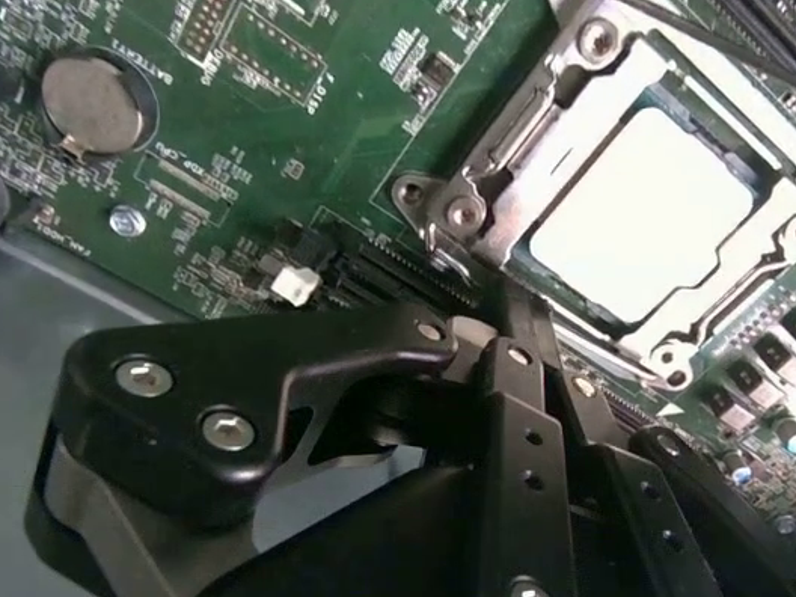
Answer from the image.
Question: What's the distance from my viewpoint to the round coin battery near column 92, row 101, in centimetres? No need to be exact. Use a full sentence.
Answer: Relative to the camera, the round coin battery near column 92, row 101 sits at a depth of 13 centimetres.

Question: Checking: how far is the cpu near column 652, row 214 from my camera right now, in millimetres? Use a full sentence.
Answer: From where the picture was taken, the cpu near column 652, row 214 is about 143 millimetres away.

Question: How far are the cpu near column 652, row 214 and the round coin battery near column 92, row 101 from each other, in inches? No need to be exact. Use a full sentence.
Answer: The segment joining the cpu near column 652, row 214 and the round coin battery near column 92, row 101 has a length of 5 inches.

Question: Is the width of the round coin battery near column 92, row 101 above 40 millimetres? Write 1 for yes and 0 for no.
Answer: 0

